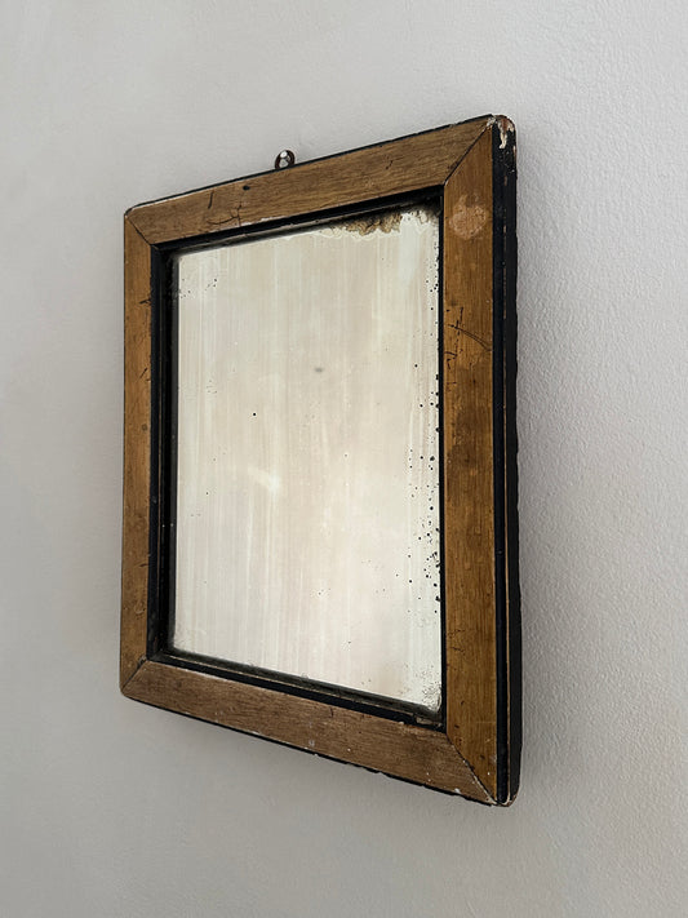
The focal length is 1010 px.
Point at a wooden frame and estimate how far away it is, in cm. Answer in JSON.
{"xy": [466, 462], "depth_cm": 51.6}
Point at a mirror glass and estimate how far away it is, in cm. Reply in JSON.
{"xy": [311, 456], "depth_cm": 58.4}
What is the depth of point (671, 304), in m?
0.50
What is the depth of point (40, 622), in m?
0.77
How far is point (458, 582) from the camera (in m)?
0.52
